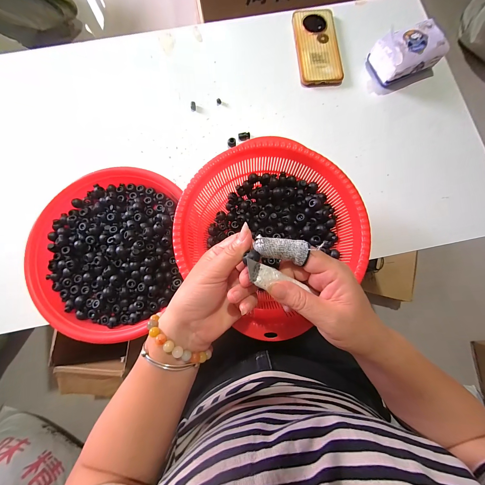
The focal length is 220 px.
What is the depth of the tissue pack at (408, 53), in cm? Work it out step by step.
Edges: (369, 67), (444, 35)
Real size across the line of sight ≈ 14.5 cm
Apparent size = √((444 - 369)² + (67 - 35)²) = 82 px
Depth = focal length × real size / apparent size = 220 × 14.5 / 82 = 38.9 cm
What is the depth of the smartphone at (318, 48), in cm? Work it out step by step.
Edges: (312, 9), (323, 86)
Real size across the line of sight ≈ 14.7 cm
Apparent size = √((323 - 312)² + (86 - 9)²) = 78 px
Depth = focal length × real size / apparent size = 220 × 14.7 / 78 = 41.5 cm
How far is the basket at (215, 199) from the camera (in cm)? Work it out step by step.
Edges: (230, 148), (362, 280)
Real size across the line of sight ≈ 26.5 cm
Apparent size = √((362 - 230)² + (280 - 148)²) = 187 px
Depth = focal length × real size / apparent size = 220 × 26.5 / 187 = 31.2 cm
